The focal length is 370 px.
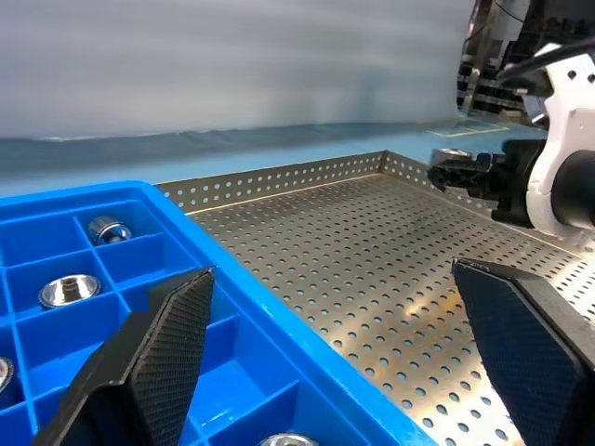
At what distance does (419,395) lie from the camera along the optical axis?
0.234 m

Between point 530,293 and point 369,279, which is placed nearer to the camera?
point 530,293

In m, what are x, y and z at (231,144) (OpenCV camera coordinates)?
(-0.120, -0.147, 0.659)

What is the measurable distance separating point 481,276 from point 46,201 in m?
0.307

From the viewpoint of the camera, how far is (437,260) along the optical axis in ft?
1.273

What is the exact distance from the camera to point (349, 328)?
0.918 ft

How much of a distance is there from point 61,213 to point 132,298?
0.114 meters

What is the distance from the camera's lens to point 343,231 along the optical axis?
41.8cm

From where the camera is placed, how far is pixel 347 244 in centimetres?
39.3

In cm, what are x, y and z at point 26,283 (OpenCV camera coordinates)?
(-17.8, 3.8, 23.7)

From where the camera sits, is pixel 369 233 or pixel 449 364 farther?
pixel 369 233

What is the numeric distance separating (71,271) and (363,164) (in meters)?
0.446

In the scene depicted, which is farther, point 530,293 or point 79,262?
point 79,262

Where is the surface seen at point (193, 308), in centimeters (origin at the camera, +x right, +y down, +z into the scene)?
(-2.6, 2.1, 9.1)

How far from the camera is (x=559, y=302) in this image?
7.2 centimetres

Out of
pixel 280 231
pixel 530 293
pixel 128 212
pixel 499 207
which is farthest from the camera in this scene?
pixel 280 231

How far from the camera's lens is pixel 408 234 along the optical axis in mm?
432

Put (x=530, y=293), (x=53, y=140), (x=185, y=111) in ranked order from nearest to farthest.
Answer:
(x=530, y=293) < (x=53, y=140) < (x=185, y=111)

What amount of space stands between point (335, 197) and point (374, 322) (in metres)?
0.245

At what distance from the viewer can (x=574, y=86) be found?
0.647 feet

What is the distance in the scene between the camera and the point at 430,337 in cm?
28.1

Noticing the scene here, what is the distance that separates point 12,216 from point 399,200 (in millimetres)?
440

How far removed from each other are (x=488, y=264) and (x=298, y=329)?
11.2 centimetres
